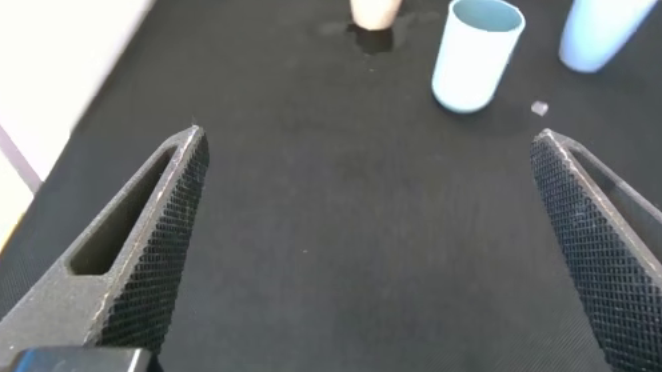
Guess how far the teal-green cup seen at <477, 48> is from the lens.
It's 15.2 in away.
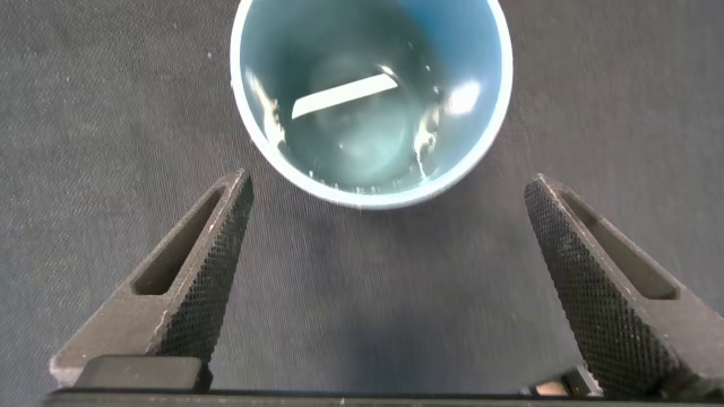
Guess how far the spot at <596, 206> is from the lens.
It's 7.7 in away.
